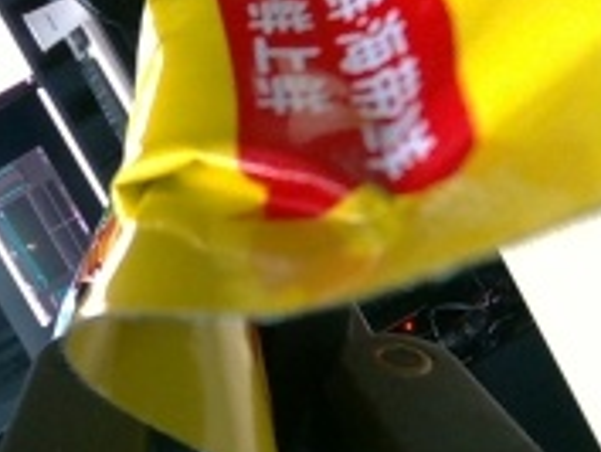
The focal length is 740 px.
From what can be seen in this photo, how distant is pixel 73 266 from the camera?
69.05 inches

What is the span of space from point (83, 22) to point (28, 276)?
2.288 feet

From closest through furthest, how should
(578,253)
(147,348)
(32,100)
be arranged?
(147,348) → (578,253) → (32,100)

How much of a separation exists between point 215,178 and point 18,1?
1831 millimetres

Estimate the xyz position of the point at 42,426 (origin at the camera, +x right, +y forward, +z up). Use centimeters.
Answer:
(-2.5, 6.7, -1.9)

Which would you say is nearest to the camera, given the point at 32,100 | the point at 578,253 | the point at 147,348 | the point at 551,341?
the point at 147,348

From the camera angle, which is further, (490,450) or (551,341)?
(551,341)

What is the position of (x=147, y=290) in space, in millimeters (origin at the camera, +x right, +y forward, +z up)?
(-14, 67, -6)

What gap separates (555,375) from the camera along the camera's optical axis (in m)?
1.588

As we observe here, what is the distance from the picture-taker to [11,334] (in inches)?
85.52

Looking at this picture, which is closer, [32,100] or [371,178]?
[371,178]

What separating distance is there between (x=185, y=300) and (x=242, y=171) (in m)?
0.014

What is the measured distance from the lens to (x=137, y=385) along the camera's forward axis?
0.066 metres

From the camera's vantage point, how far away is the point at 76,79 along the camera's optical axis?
178.5cm

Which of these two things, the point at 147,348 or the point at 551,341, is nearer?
the point at 147,348

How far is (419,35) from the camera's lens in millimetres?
73

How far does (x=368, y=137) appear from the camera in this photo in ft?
0.240

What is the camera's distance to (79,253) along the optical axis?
5.760ft

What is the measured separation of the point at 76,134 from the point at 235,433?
1795mm

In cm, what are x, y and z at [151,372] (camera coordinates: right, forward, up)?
(-1.4, 6.7, -1.4)

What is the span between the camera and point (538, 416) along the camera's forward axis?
1.598 m
